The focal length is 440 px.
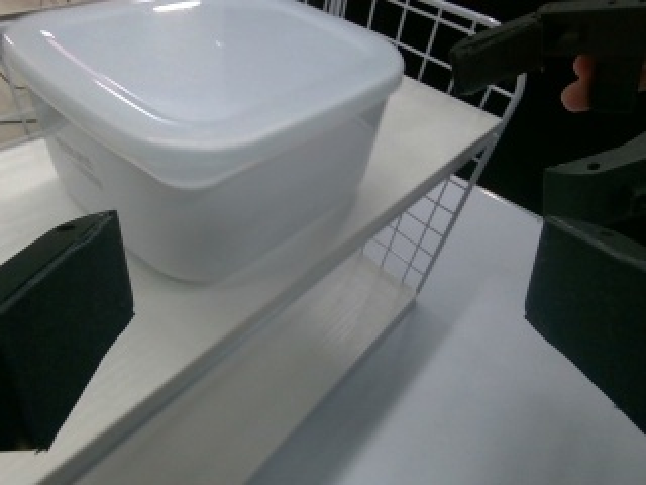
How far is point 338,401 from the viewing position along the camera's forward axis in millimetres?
349

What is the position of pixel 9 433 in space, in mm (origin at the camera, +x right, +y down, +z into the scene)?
(-46, 28, 61)

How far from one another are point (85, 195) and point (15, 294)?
0.13 meters

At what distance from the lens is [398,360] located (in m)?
0.38

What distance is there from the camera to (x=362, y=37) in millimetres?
190

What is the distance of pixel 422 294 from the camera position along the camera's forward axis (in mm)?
443

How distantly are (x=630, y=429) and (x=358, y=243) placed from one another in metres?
0.34

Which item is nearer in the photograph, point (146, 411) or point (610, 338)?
point (610, 338)

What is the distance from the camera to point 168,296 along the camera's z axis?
5.98 inches

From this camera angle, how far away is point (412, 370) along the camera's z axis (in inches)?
14.98

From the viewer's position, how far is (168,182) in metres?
0.12

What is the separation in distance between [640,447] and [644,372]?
38.9 cm

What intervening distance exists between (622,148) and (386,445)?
10.71 inches

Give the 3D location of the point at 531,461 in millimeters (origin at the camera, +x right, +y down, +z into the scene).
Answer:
(160, 168, 343)

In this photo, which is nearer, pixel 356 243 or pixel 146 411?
pixel 146 411

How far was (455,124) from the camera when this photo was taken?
0.28 metres

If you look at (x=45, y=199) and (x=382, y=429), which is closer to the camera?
(x=45, y=199)
